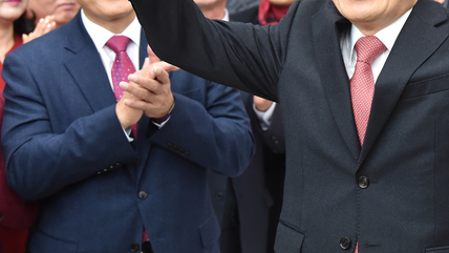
which farther the suit lapel at <405, 63> vs the red patterned tie at <121, 76>	The red patterned tie.
the red patterned tie at <121, 76> to the suit lapel at <405, 63> dist	0.58 meters.
